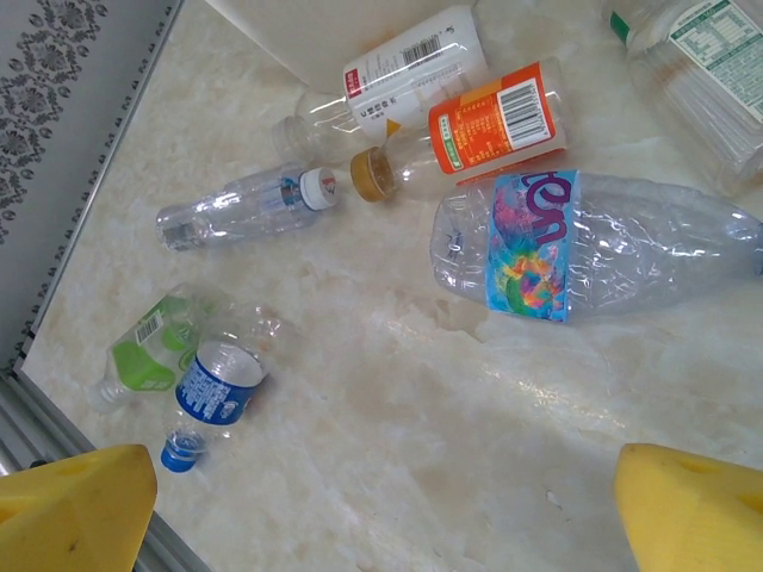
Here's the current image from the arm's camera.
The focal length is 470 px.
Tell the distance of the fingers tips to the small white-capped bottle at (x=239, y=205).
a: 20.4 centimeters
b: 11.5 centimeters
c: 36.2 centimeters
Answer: c
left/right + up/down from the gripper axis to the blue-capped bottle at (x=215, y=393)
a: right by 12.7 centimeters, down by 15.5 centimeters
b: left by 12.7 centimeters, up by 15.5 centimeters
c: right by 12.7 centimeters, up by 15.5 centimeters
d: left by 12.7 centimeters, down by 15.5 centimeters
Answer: d
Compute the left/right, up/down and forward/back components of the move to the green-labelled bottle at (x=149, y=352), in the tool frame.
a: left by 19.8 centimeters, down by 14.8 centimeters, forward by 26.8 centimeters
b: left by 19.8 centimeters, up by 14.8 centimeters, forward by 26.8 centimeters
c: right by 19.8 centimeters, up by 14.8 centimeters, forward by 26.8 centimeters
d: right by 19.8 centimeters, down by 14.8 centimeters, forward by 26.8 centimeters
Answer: a
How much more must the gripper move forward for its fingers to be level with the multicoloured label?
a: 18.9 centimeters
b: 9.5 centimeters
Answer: a
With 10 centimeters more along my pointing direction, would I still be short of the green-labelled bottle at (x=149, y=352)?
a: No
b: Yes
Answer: b
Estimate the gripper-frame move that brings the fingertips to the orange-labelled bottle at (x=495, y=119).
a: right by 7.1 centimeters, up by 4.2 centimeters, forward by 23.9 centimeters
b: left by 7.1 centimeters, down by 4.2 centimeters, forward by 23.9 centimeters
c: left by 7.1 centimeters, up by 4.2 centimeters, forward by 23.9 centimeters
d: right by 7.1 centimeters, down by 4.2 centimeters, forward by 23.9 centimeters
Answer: a
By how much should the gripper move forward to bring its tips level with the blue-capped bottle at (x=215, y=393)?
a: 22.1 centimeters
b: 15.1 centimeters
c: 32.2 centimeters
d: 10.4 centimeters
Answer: a
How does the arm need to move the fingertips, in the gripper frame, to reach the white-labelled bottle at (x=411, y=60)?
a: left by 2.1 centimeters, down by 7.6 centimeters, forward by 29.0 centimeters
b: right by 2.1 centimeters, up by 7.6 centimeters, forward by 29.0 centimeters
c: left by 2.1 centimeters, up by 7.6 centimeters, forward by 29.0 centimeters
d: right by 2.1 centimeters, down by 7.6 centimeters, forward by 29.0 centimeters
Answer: b
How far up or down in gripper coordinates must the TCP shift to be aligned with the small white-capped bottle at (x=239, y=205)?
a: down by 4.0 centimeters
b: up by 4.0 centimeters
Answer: a
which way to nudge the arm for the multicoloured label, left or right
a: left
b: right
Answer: b
